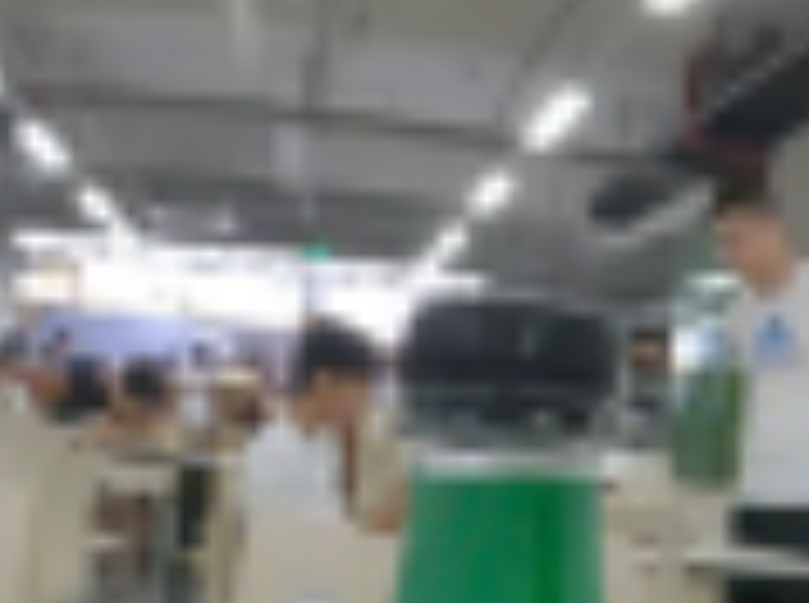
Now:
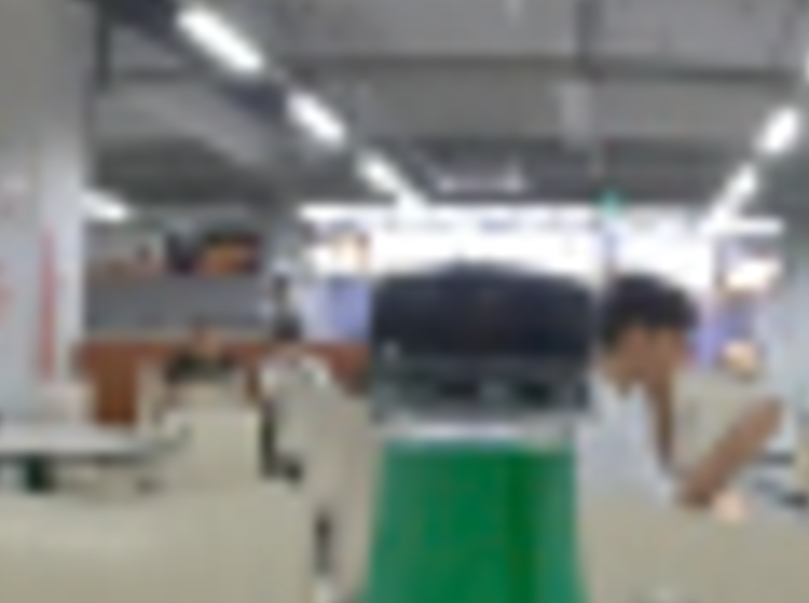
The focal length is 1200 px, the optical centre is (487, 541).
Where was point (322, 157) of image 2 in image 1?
[41, 184]
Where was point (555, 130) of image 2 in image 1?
[270, 174]
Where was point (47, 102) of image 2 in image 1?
out of view
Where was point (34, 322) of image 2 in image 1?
out of view
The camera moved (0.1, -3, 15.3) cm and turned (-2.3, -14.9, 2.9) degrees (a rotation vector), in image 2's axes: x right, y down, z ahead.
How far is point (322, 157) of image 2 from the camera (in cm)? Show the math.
In image 1: (41, 184)
Lens distortion: too large to triangulate
Estimated depth ≈ 747.7 cm
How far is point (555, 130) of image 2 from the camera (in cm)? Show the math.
In image 1: (270, 174)
Lens distortion: too large to triangulate
Estimated depth ≈ 741.5 cm
